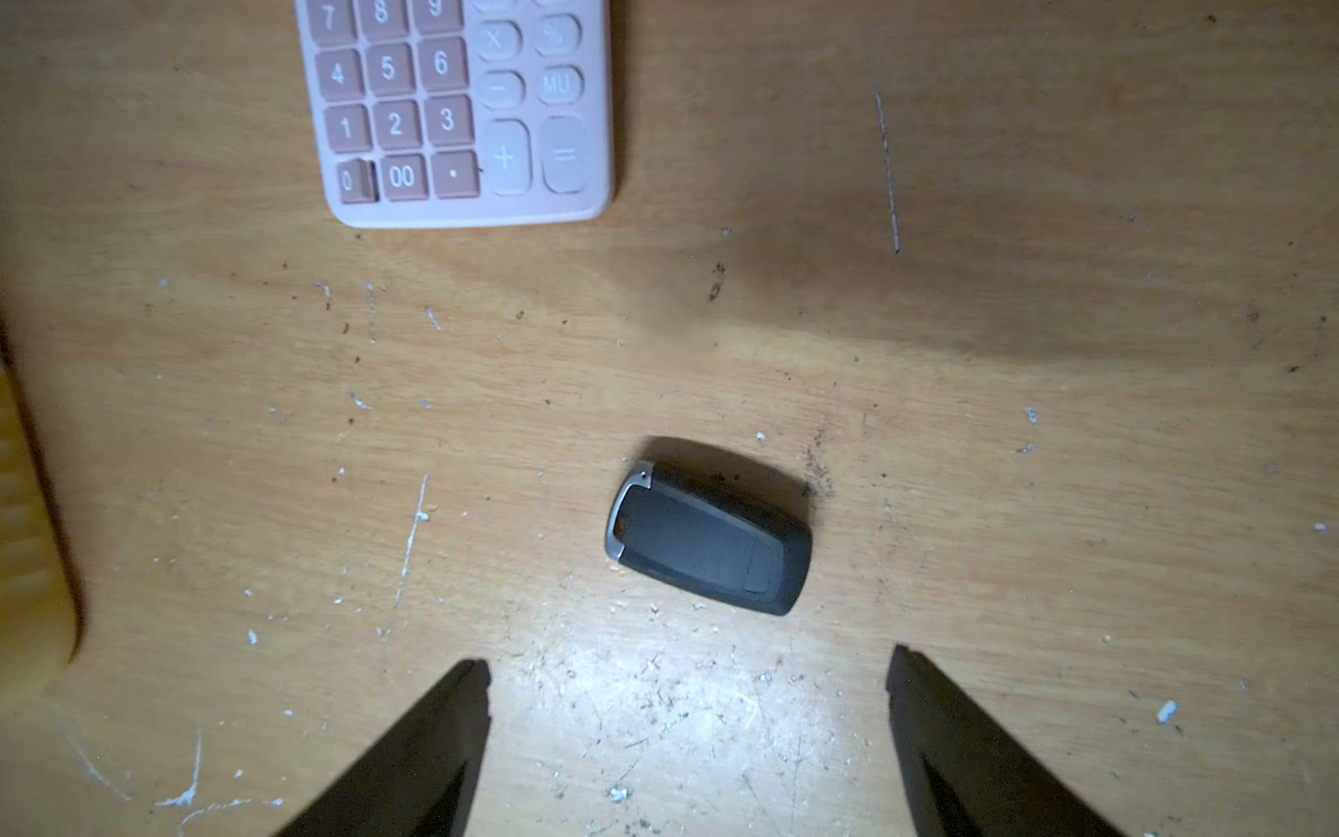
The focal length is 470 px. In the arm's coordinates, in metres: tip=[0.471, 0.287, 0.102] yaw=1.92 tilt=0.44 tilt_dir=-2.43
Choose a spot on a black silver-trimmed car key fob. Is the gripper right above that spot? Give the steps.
Black silver-trimmed car key fob: pixel (727, 547)
Going straight down, the gripper lands at: (713, 555)
Error right in the image ≈ 0.005 m
Error up in the image ≈ 0.004 m
Image right, in the arm's axes = (cos(yaw), sin(yaw)) = (cos(1.92), sin(1.92)) = (-0.342, 0.940)
Image up, in the arm's axes = (-sin(yaw), cos(yaw)) = (-0.940, -0.342)
Move = error right × image right + error up × image up = 0.005 × (-0.342, 0.940) + 0.004 × (-0.940, -0.342) = (-0.005, 0.003) m
New position = tip + move = (0.471, 0.287) + (-0.005, 0.003) = (0.466, 0.290) m
Distance to move = √((-0.005)² + 0.003²) = 0.006 m
Lined up (within 0.02 m)? 0.006 < 0.02, so yes
